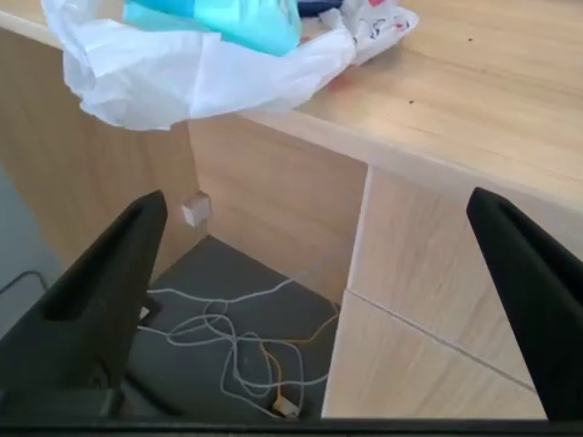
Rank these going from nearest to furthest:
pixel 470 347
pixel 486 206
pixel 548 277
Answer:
pixel 548 277 < pixel 486 206 < pixel 470 347

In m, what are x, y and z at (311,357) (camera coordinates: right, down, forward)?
(0.057, 0.384, 1.100)

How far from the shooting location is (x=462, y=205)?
240 mm

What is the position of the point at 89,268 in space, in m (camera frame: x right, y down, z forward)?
(-0.043, 0.011, 0.086)

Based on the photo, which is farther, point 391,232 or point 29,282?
point 29,282

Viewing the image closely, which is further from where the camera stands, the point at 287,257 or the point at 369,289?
the point at 287,257

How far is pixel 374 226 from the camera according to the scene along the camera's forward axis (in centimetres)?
29.4

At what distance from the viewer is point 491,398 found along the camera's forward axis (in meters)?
0.349

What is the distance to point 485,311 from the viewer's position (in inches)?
11.43

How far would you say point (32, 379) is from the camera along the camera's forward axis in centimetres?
6.1

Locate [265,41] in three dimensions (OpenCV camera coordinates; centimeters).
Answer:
(-1.5, -10.2, 23.2)

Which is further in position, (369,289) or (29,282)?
(29,282)

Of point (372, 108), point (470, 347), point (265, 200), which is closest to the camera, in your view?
point (372, 108)

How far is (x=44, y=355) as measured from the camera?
6.5 cm

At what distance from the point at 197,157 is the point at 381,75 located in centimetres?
92.4

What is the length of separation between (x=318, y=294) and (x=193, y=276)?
1.330 ft

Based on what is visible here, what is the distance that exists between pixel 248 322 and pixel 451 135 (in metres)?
1.021

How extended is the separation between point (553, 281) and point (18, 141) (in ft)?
3.260

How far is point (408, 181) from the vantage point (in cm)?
25.2

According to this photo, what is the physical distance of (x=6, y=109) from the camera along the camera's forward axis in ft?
2.597

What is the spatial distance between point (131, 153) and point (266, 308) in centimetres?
58.1

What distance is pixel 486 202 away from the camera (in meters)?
0.119

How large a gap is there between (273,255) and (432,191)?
3.332 ft
